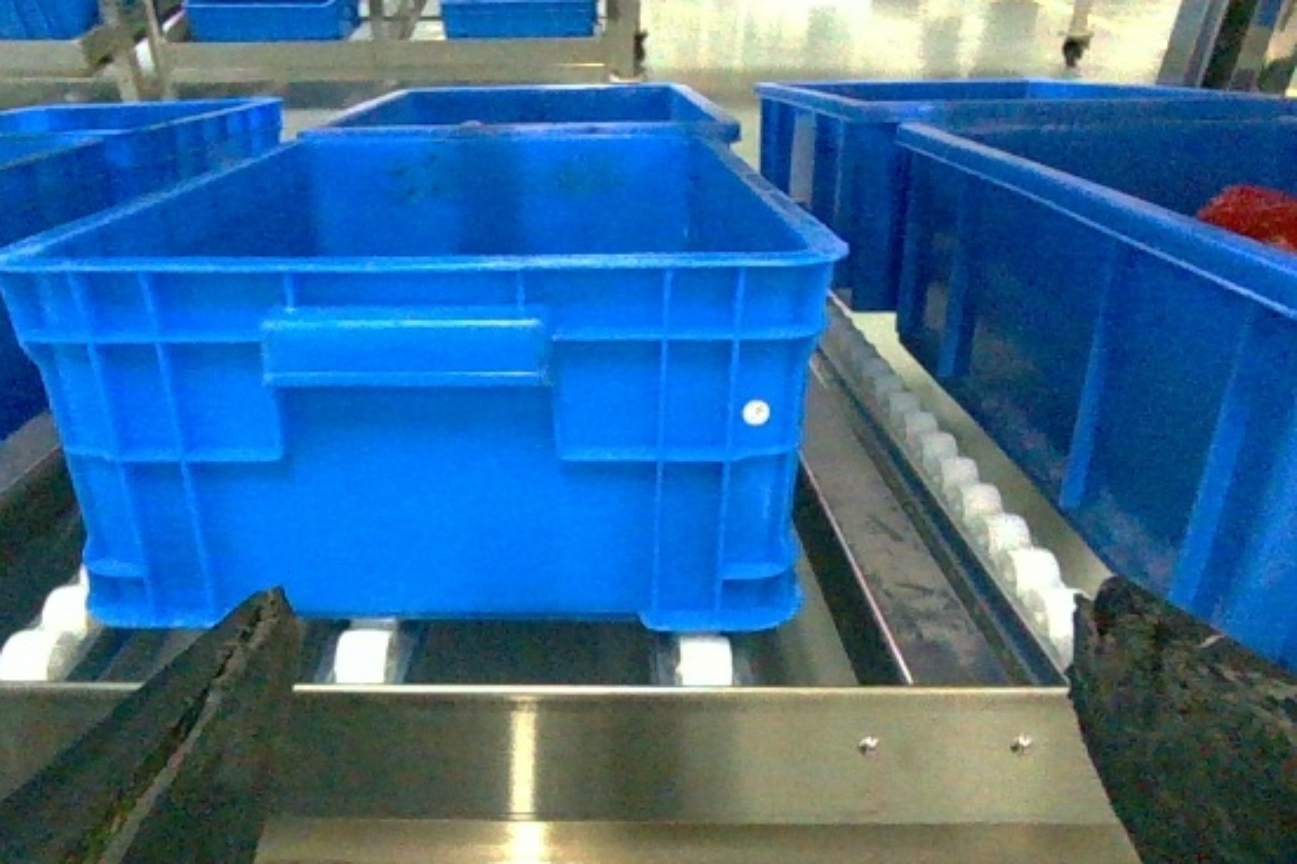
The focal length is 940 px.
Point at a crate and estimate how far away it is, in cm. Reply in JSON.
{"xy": [493, 382], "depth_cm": 33.0}
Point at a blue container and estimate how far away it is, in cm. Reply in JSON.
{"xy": [829, 151], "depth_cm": 81.2}
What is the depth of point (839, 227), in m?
0.794
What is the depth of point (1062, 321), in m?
0.486
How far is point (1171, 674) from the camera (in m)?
0.084
